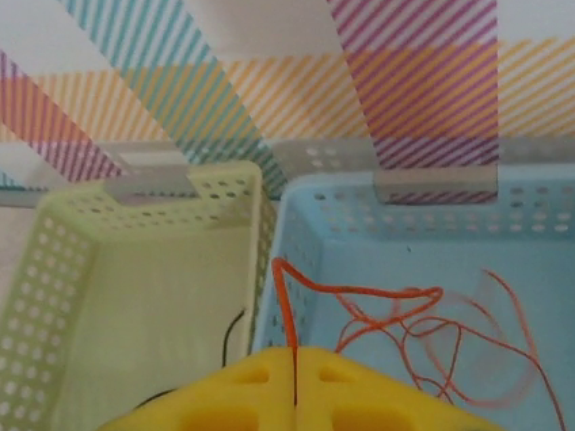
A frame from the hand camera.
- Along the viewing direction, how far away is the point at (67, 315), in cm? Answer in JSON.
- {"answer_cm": 47.4}
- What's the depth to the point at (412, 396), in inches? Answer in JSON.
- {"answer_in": 2.9}
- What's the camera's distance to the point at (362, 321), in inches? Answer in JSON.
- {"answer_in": 15.8}
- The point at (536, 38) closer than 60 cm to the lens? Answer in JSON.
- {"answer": true}
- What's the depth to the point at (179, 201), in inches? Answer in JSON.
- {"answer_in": 17.7}
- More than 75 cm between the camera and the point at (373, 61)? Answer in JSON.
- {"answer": false}
